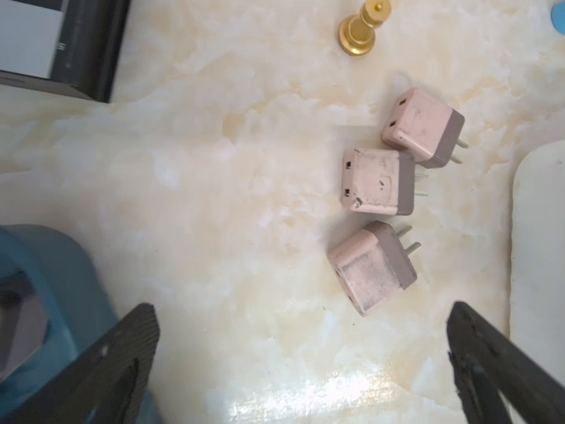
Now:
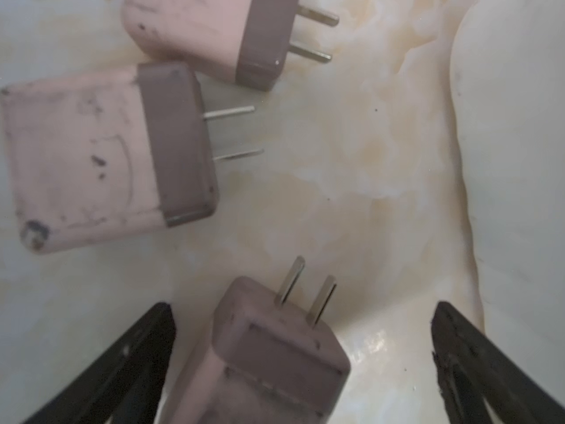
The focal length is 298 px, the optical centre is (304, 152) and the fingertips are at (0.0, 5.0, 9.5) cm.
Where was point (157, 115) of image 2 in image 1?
[402, 172]
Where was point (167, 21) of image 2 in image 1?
[411, 138]
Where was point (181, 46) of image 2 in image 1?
[413, 148]
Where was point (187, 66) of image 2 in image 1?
[414, 156]
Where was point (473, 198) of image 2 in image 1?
[515, 248]
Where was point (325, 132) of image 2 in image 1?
[447, 194]
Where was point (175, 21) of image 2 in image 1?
[414, 139]
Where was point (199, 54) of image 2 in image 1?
[418, 152]
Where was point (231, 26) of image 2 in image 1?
[432, 145]
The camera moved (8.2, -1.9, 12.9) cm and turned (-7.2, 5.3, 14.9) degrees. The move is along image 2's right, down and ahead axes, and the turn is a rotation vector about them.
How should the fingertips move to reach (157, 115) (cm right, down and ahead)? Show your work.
Same point in image 1: (402, 172)
Lens distortion: small
With the camera's turn undone = (402, 172) rotated by (7.2, -5.3, -14.9) degrees = (370, 113)
Shift in x = 370 − 157 = 213 px
Pixels from centre = 370 − 304 = 66 px
Depth = (focal length × move right − pixels from centre × move ahead) ÷ shift = (298 × 8.2 − 66 × 12.9) ÷ 213 = (2443.6 − 851.4) ÷ 213 = 1592.2 ÷ 213 = 7.5 cm
Right of the camera = (x − centre x) × depth ÷ focal length = (157 − 304) × 7.5 ÷ 298 = -3.7 cm
Down from the camera = (y − centre y) × depth ÷ focal length = (115 − 152) × 7.5 ÷ 298 = -0.9 cm
From the fingertips = (right, down, depth) − fingertips = (-3.7, -0.9, 7.5) − (0.0, 5.0, 9.5) = (-3.7, -5.9, -2.0) cm
Would the fingertips close on that exact spot? no
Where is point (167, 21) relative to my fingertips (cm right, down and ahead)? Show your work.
Same point in image 1: (411, 138)
Lens distortion: small
With the camera's turn undone = (411, 138) rotated by (7.2, -5.3, -14.9) degrees = (371, 78)
Shift in x = 371 − 167 = 204 px
Pixels from centre = 371 − 304 = 67 px
Depth = (focal length × move right − pixels from centre × move ahead) ÷ shift = (298 × 8.2 − 67 × 12.9) ÷ 204 = (2443.6 − 864.3) ÷ 204 = 1579.3 ÷ 204 = 7.7 cm
Right of the camera ≈ -3.6 cm
Down from the camera ≈ -3.2 cm
From the fingertips = (right, down, depth) − fingertips = (-3.6, -3.2, 7.7) − (0.0, 5.0, 9.5) = (-3.6, -8.2, -1.8) cm
Would the fingertips close on that exact spot? no
